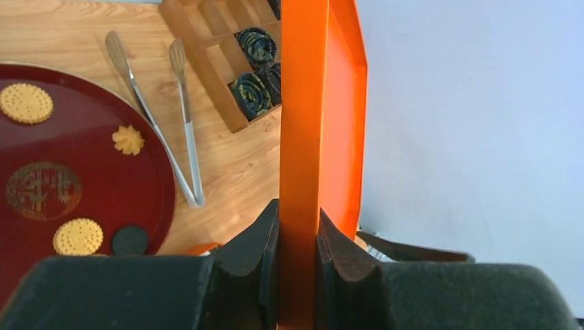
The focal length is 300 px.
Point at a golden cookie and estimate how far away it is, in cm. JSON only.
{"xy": [25, 101], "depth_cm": 34.9}
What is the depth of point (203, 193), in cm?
51.2
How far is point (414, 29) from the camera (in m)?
0.650
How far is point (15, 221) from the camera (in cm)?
32.7
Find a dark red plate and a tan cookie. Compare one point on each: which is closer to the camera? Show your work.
Dark red plate: at (69, 179), depth ≈ 37.2 cm
Tan cookie: at (128, 140), depth ≈ 42.7 cm
Compare the depths: 37.2 < 42.7
Closer: dark red plate
